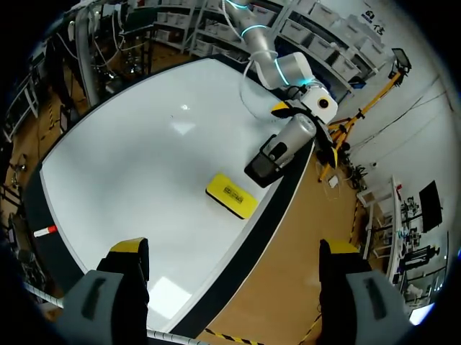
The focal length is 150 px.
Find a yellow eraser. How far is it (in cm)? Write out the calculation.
Location: (239, 201)
Opposite edges: (211, 181), (253, 212)
Apparent size = √((253 - 211)² + (212 - 181)²) = 52 px
Physical size ≈ 11.0 cm
Depth = focal length × physical size / apparent size = 150 × 11.0 / 52 = 31.7 cm
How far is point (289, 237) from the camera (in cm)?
121.5
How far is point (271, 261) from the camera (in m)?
1.076
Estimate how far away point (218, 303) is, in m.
0.236
